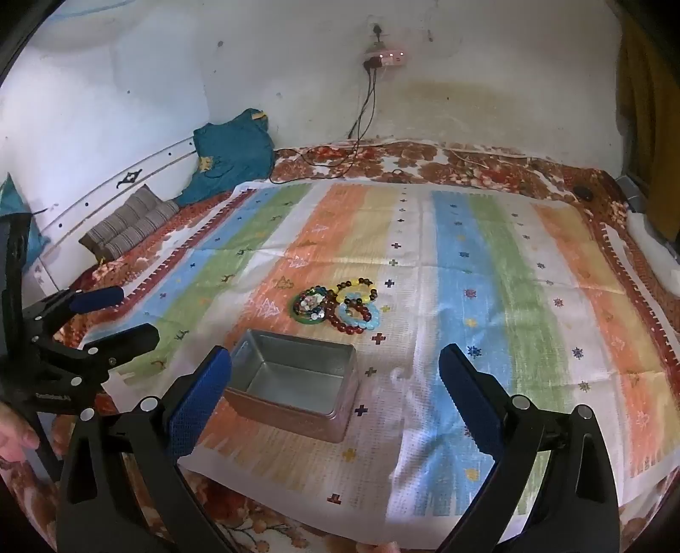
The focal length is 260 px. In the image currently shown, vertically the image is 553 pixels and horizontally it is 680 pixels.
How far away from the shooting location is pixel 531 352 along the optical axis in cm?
29.7

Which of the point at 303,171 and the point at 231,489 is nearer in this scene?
the point at 231,489

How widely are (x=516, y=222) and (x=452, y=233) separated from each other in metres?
0.22

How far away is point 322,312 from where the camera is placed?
408mm

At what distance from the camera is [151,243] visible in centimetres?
69.4

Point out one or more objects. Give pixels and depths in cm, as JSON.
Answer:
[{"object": "empty metal tin", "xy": [293, 383], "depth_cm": 31.7}]

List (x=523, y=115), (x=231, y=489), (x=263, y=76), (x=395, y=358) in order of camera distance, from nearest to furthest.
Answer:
(x=231, y=489), (x=395, y=358), (x=523, y=115), (x=263, y=76)

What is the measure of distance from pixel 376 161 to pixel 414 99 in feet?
1.07

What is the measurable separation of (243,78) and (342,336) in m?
1.33

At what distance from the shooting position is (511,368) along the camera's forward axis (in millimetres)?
287

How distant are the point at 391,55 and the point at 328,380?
3.531 ft

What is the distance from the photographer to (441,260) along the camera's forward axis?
1.567 ft

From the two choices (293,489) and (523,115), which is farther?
(523,115)

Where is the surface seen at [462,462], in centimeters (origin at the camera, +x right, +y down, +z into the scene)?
(13.3, 19.9, 20.8)

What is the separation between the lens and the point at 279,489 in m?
0.20

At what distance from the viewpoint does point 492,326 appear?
1.139ft

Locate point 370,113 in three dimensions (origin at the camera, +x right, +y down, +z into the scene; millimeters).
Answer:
(133, -697, 945)

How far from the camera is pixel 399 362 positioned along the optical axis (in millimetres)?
322
